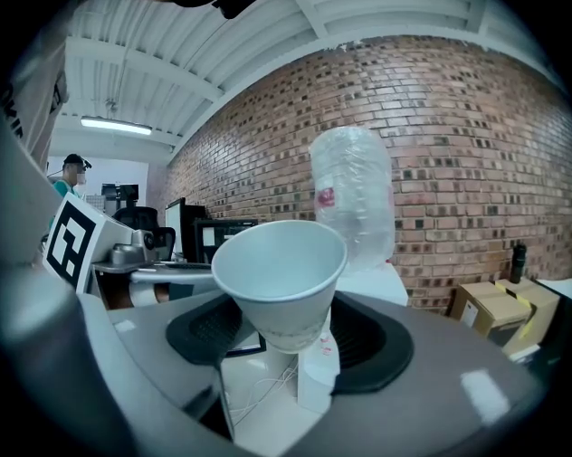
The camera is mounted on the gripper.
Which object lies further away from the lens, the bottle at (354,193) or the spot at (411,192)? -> The spot at (411,192).
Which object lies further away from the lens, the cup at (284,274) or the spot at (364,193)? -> The spot at (364,193).
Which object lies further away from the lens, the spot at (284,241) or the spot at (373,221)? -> The spot at (373,221).
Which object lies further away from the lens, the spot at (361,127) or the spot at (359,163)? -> The spot at (361,127).
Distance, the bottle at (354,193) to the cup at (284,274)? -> 31 cm.
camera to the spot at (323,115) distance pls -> 67 cm.
